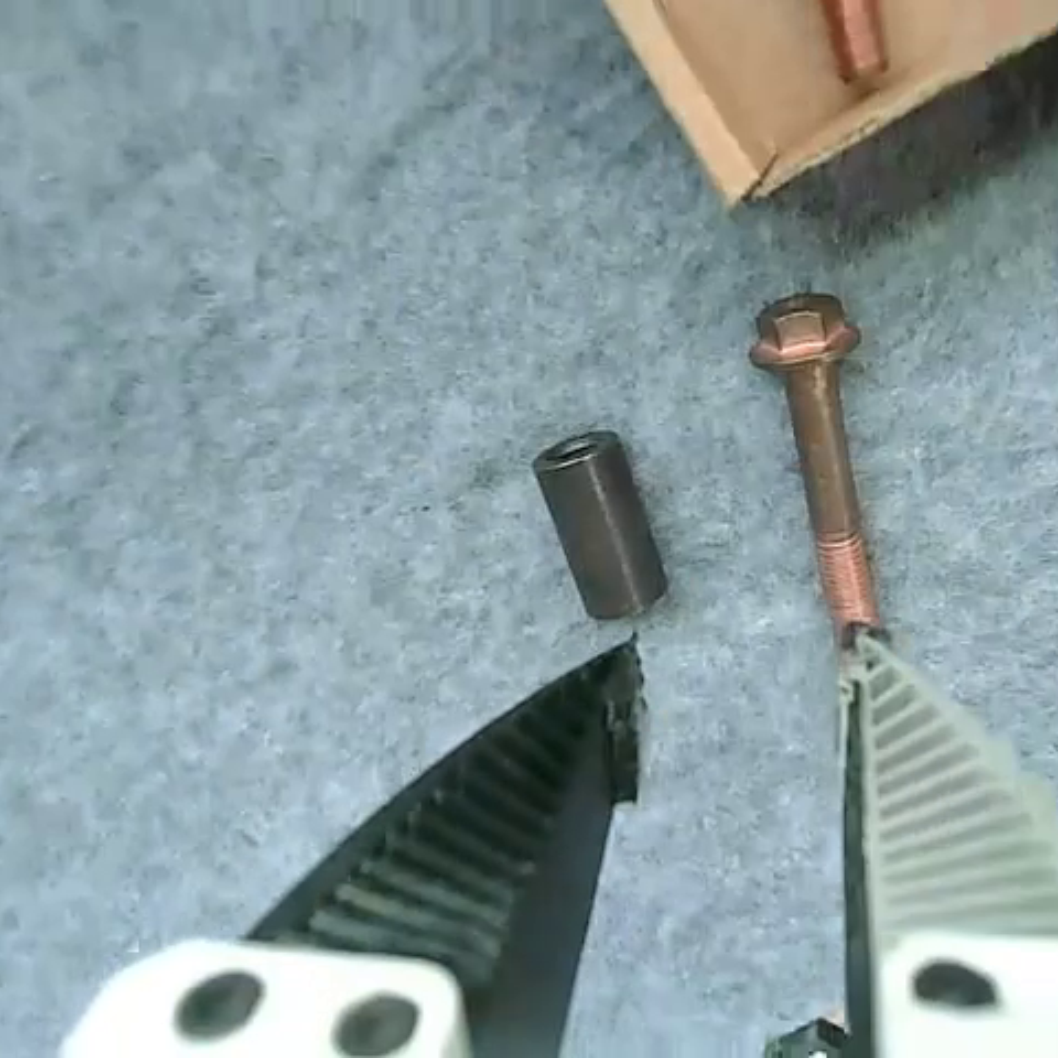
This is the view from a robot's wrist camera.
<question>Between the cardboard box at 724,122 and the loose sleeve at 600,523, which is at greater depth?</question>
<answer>The loose sleeve.</answer>
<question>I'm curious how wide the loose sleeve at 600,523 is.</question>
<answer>Approx. 0.7in.</answer>
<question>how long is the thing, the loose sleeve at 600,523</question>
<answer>Approx. 1.5in.</answer>
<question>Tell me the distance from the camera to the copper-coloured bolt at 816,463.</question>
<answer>Approx. 7.3in.</answer>
